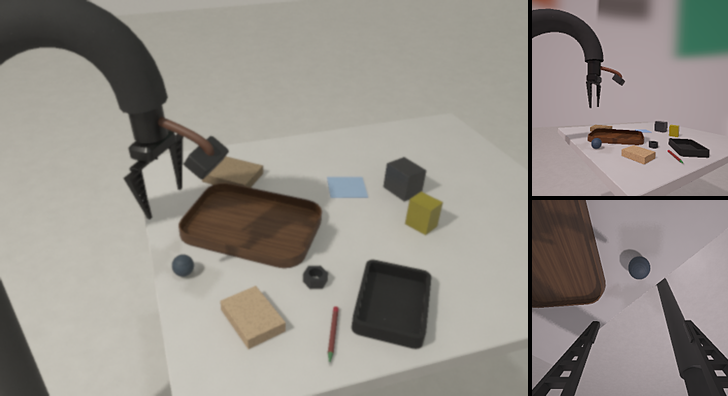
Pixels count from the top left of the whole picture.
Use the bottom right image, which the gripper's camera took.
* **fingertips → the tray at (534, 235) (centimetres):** 24.7
